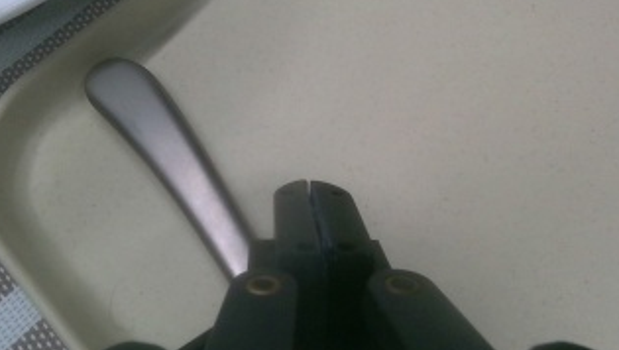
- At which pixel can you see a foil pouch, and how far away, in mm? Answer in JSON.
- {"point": null, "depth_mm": null}
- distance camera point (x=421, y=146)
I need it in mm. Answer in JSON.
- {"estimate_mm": 127}
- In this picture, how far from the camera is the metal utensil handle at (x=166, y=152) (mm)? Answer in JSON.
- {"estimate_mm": 116}
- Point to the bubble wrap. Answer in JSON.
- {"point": null}
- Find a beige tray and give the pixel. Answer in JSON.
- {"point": [6, 199]}
